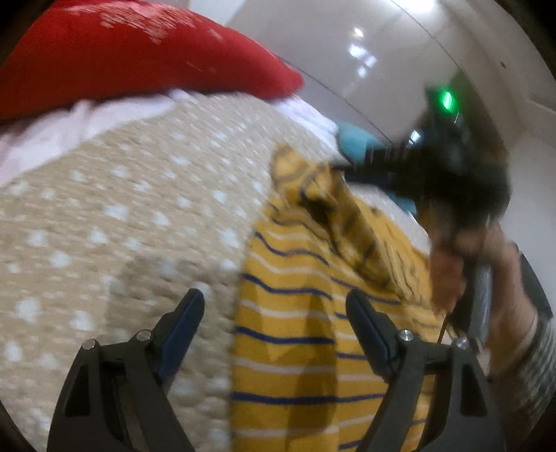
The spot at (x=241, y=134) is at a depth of 294 mm.
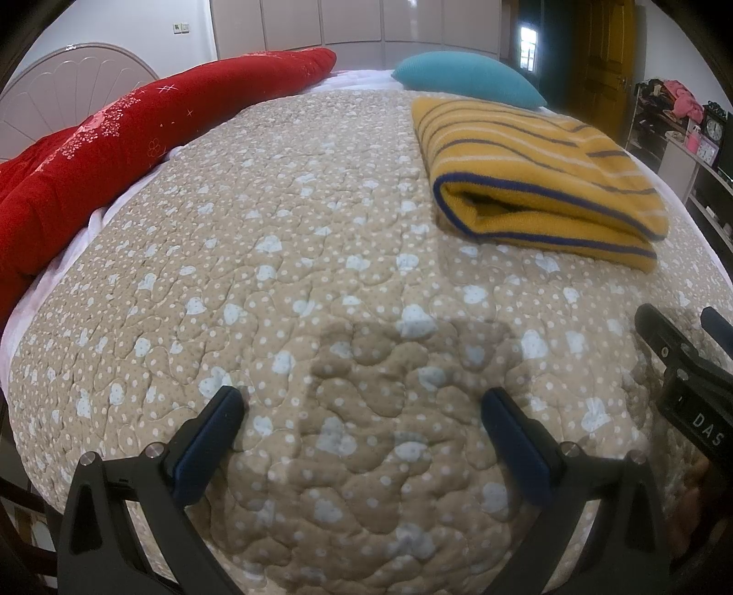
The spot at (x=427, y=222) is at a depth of 166 mm.
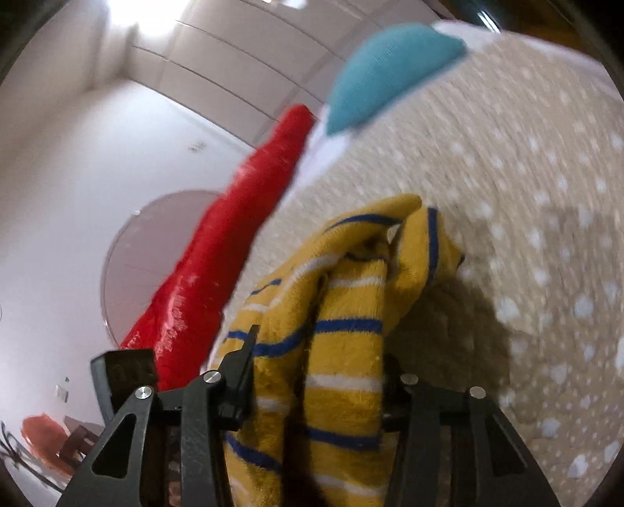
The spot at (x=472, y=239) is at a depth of 165 mm.
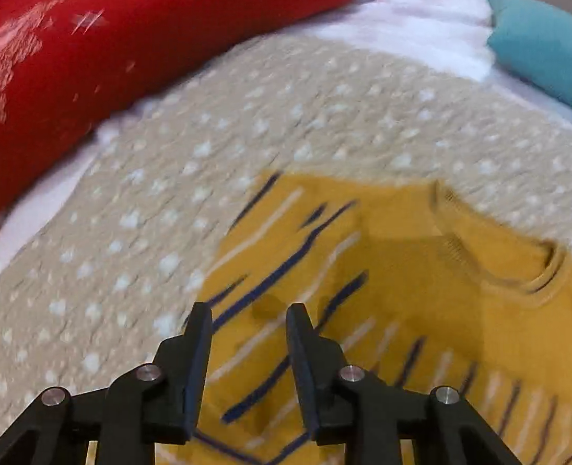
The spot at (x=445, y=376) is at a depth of 133 mm.
